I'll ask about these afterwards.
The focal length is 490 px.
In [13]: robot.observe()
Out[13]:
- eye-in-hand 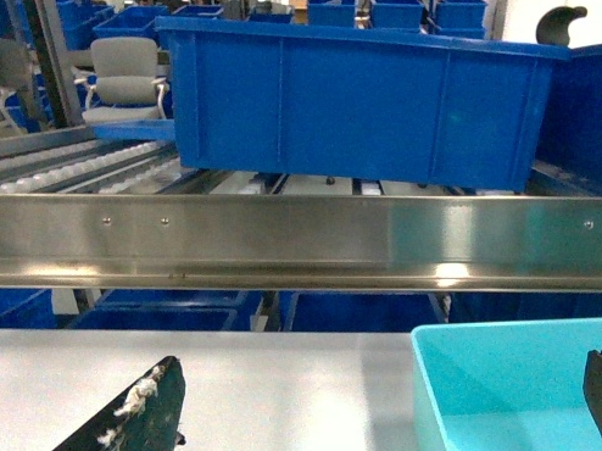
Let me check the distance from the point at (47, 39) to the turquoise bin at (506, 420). ~1172 mm.
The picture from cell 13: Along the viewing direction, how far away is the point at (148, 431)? ~83 mm.
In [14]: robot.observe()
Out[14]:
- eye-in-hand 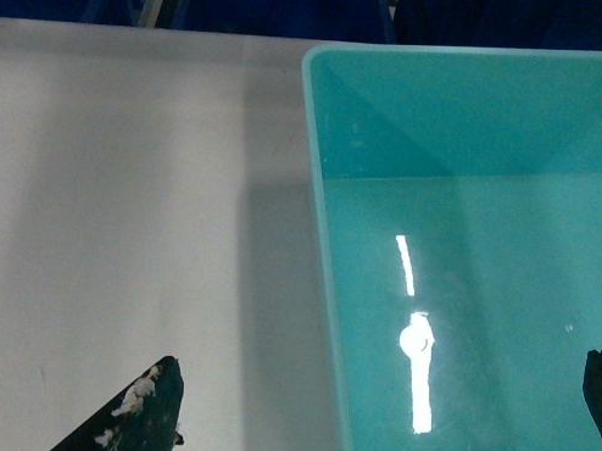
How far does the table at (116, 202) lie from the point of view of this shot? ~304 mm.
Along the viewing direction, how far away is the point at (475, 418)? ~247 mm.
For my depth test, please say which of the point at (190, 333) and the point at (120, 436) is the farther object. The point at (190, 333).
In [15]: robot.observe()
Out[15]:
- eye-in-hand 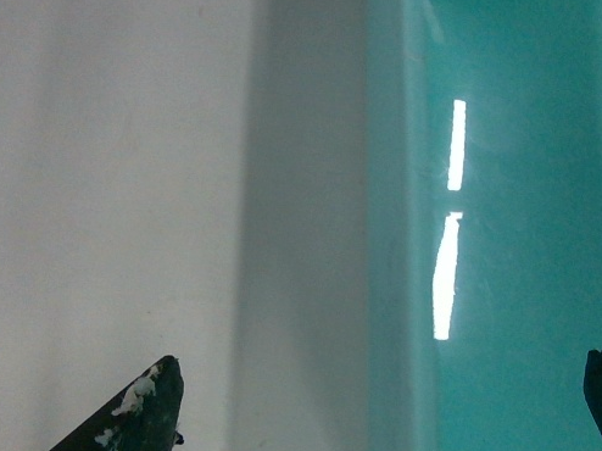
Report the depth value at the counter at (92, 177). ~181 mm.
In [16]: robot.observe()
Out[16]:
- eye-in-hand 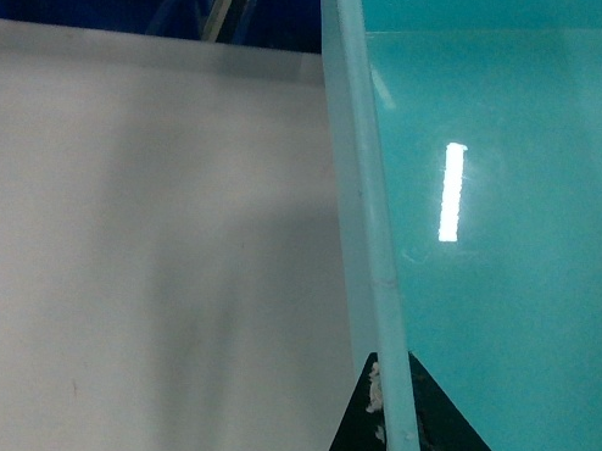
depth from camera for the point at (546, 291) ~168 mm.
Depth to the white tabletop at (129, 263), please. ~290 mm.
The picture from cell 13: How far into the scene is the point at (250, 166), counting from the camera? ~633 mm.
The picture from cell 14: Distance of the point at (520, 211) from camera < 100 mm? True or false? False.
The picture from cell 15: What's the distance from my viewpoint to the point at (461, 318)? ~169 mm.
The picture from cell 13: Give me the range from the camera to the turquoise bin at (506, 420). ~415 mm.
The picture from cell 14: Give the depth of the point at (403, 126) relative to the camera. ~279 mm.
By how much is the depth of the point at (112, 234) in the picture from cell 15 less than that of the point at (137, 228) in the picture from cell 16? 128 mm.
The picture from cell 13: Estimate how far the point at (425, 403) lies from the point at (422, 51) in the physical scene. ~393 mm.
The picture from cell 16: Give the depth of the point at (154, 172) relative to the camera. ~324 mm.
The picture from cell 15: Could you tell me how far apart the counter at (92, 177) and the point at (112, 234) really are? ~23 mm.
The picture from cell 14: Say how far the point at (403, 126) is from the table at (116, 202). ~174 mm.
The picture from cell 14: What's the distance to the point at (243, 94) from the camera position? ~353 mm.
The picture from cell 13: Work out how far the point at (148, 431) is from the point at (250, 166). ~562 mm.
